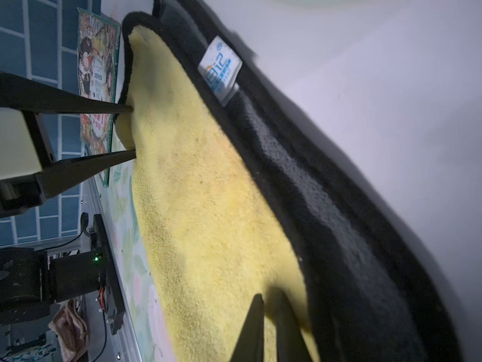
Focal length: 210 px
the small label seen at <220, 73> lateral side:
left
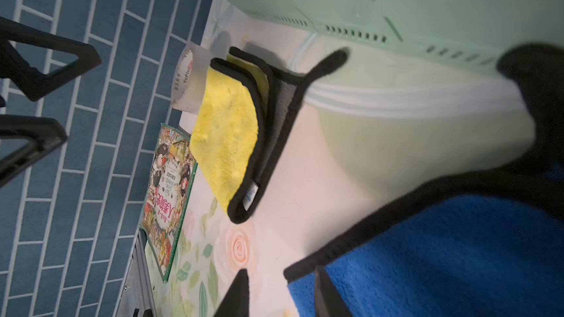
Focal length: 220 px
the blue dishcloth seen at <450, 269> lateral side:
right
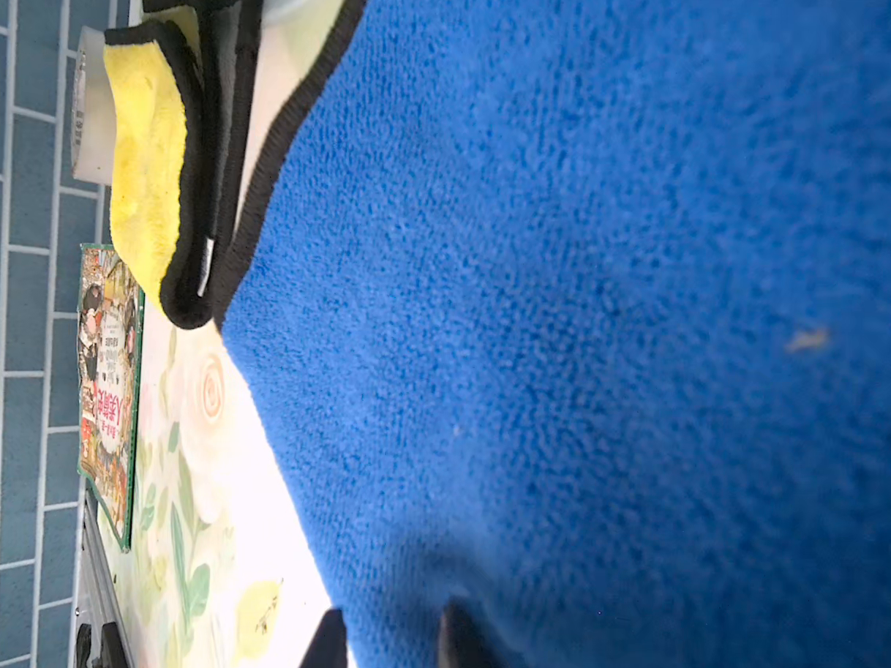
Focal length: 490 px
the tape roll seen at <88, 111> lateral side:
left
